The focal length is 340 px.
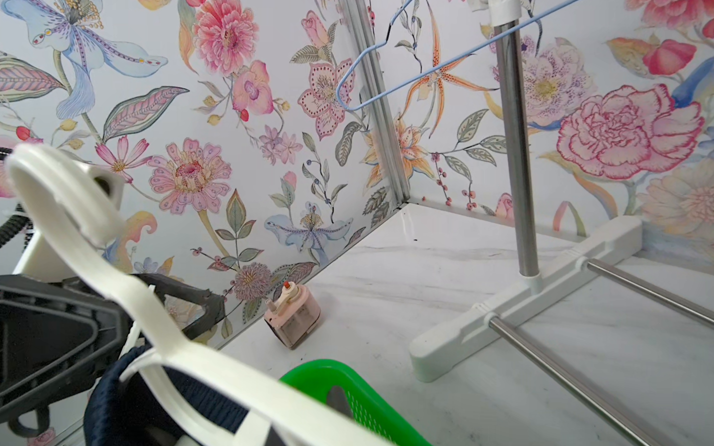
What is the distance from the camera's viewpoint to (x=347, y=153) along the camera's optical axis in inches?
31.99

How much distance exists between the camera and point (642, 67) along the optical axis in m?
0.48

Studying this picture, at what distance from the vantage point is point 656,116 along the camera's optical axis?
0.50 m

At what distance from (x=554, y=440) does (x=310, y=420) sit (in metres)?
0.41

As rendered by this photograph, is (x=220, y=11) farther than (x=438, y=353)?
Yes

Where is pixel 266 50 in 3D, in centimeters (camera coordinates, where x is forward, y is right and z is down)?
(63.8, -18.2, -31.9)

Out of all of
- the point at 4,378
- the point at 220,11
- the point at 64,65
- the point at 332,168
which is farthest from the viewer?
the point at 332,168

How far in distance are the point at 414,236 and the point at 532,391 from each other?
363 millimetres

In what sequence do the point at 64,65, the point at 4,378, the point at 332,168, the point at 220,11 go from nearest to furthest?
1. the point at 4,378
2. the point at 64,65
3. the point at 220,11
4. the point at 332,168

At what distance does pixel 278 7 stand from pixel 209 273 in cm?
51.5

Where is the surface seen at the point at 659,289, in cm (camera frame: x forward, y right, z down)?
(46.1, 35.6, 7.4)

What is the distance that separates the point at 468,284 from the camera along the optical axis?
23.15 inches

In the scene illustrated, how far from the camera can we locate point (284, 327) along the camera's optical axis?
55.0 centimetres

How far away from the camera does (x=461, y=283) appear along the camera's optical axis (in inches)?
23.32

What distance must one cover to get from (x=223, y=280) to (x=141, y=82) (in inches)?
15.06

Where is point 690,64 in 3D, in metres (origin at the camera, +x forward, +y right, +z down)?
(0.455, 0.388, -0.175)

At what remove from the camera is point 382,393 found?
465 mm

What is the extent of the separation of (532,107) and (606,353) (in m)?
0.36

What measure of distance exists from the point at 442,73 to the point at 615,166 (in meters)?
0.32

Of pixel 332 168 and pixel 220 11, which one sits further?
pixel 332 168

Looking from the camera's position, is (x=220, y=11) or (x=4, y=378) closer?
(x=4, y=378)

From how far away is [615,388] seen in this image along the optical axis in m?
0.41

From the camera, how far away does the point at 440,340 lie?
1.491 ft
